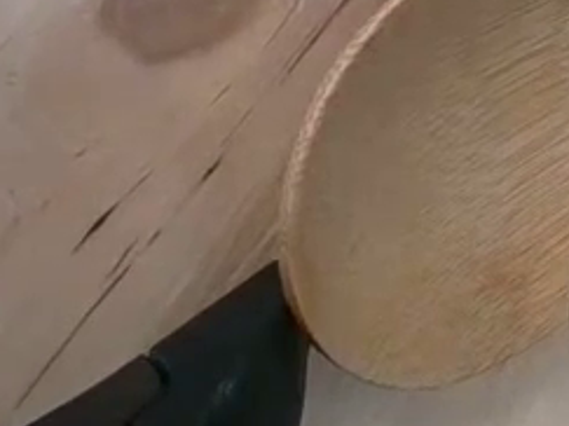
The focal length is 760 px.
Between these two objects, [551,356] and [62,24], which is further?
[551,356]

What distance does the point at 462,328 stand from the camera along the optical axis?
0.366 feet

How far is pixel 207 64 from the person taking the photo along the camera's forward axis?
0.323 ft

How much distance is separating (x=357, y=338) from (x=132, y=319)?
0.096ft

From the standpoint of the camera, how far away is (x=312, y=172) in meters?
0.099

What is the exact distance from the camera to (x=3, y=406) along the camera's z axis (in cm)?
9.5

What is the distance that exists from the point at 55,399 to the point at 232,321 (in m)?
0.028

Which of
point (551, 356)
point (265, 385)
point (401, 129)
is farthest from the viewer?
point (551, 356)

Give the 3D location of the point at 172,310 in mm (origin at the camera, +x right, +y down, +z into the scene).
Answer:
(-14, 13, 102)

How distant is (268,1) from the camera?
0.101 meters

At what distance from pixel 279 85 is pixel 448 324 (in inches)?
1.66

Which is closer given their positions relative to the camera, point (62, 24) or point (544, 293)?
point (62, 24)

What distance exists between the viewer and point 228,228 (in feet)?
0.340

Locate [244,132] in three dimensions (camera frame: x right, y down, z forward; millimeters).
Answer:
(-5, -11, 102)

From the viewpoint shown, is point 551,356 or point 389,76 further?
point 551,356

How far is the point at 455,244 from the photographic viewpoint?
109 millimetres

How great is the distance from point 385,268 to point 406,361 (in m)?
0.015

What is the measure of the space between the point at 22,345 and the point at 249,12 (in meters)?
0.050

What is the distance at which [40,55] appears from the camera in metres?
0.089

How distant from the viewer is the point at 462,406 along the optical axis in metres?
0.129

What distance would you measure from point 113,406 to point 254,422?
16 millimetres

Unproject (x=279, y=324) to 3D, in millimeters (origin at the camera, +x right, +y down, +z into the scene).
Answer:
(0, 12, 86)

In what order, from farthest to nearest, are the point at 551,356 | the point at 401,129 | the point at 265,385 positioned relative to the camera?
1. the point at 551,356
2. the point at 401,129
3. the point at 265,385
